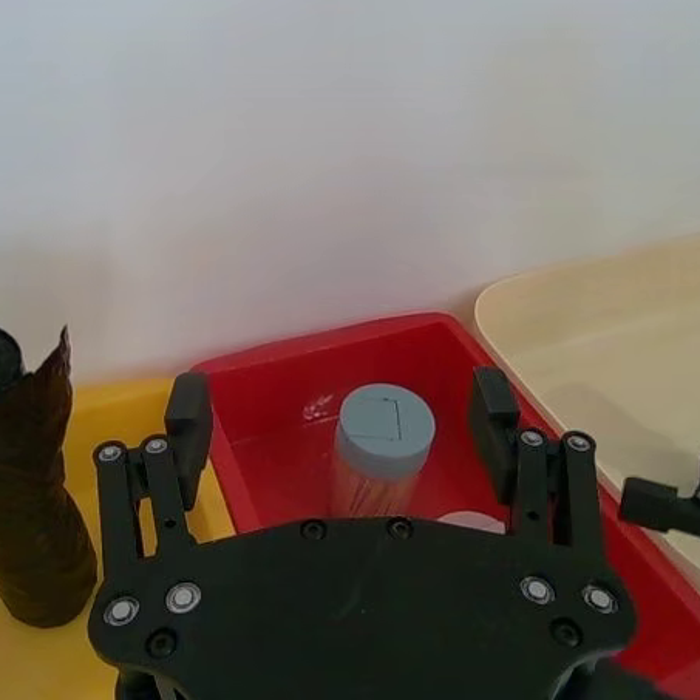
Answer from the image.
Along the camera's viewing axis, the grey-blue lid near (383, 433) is 31.0 centimeters out.
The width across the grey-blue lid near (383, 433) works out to 4.8 centimeters.
